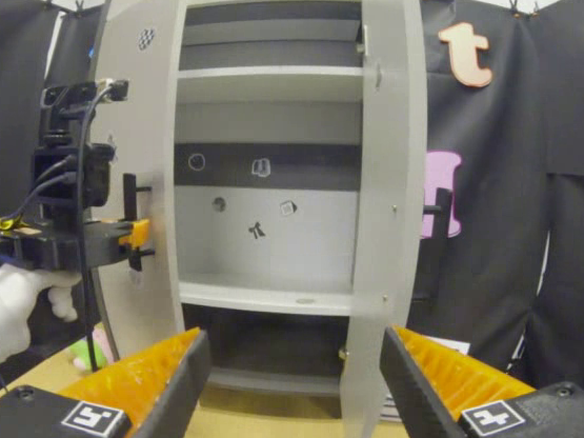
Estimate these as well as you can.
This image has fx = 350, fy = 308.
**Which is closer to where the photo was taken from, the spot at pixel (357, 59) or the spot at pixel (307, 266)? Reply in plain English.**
Between the spot at pixel (357, 59) and the spot at pixel (307, 266), the one that comes first in depth is the spot at pixel (357, 59).

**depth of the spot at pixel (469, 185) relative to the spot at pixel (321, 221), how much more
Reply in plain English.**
From the viewpoint, the spot at pixel (469, 185) is farther than the spot at pixel (321, 221) by approximately 5.5 inches.

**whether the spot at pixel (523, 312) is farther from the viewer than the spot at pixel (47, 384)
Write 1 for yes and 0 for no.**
1

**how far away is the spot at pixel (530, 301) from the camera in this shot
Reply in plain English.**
The z-distance from the camera to the spot at pixel (530, 301) is 42.3 inches.

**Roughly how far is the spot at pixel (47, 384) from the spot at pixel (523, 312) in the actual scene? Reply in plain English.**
Measured point to point, the spot at pixel (47, 384) and the spot at pixel (523, 312) are 64.5 inches apart.

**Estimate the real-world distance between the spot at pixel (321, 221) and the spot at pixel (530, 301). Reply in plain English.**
As the crow flies, the spot at pixel (321, 221) to the spot at pixel (530, 301) is 38.6 inches.

